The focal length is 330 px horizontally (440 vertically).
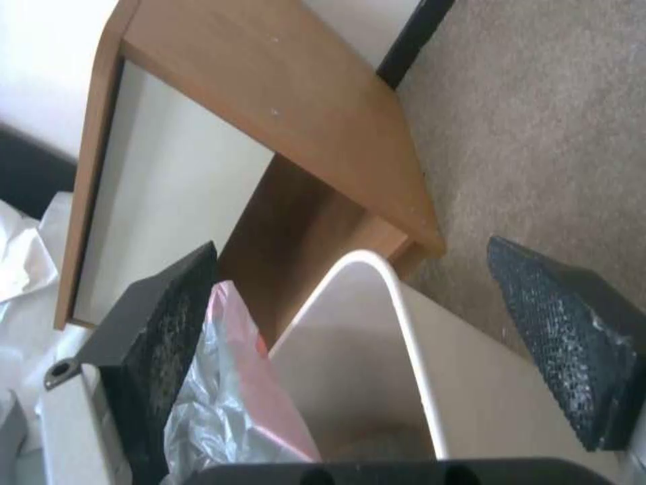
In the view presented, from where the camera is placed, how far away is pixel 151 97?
303 millimetres

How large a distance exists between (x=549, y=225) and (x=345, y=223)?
324mm

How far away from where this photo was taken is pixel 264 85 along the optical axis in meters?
0.374

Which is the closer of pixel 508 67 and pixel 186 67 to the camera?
pixel 186 67

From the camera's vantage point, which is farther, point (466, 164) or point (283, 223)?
point (283, 223)

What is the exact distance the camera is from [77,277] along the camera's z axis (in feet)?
1.388

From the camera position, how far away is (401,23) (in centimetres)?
61.6

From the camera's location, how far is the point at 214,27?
365 millimetres

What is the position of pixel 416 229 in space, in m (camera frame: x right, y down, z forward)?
(0.132, -0.015, 0.458)

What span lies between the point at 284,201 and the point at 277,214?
39mm

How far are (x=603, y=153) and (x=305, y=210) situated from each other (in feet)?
1.736

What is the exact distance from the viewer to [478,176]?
1.532 feet

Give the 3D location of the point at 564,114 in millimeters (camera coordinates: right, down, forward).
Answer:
(292, -117, 389)

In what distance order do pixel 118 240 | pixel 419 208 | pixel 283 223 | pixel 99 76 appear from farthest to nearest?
pixel 283 223
pixel 419 208
pixel 118 240
pixel 99 76

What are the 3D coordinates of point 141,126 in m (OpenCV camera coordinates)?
(-0.179, -0.087, 0.320)

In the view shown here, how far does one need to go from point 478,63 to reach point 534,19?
8.3cm

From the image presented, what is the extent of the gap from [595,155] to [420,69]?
0.349 m

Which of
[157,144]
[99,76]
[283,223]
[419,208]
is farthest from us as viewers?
[283,223]

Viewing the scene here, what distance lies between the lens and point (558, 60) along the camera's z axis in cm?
41.0

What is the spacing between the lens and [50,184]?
67.9cm

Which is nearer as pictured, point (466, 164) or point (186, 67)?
point (186, 67)

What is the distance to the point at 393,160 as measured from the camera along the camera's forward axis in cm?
50.8

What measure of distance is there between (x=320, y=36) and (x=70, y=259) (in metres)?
0.445
